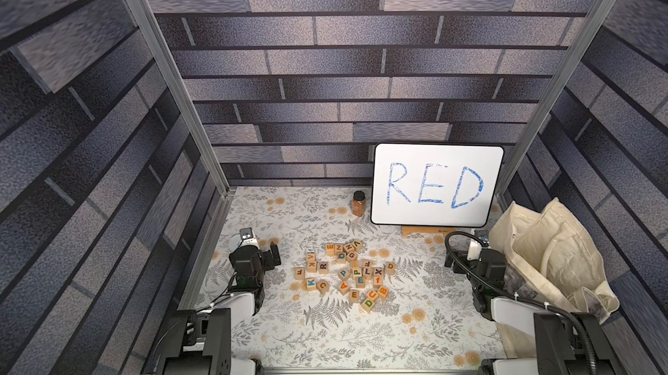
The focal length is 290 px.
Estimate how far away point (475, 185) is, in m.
0.97
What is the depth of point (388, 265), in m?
0.97
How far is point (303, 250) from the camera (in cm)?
104.2
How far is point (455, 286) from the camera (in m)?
0.96
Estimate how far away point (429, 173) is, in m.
0.96
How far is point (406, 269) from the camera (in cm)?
99.2
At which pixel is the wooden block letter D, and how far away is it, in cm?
(367, 305), 88.1 cm
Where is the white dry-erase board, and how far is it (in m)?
(413, 184), 0.980 m
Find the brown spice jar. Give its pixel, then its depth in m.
(358, 202), 1.081 m
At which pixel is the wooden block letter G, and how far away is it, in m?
(322, 286), 0.919 m
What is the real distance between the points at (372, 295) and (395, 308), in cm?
8.7
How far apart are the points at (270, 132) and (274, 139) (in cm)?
3.1
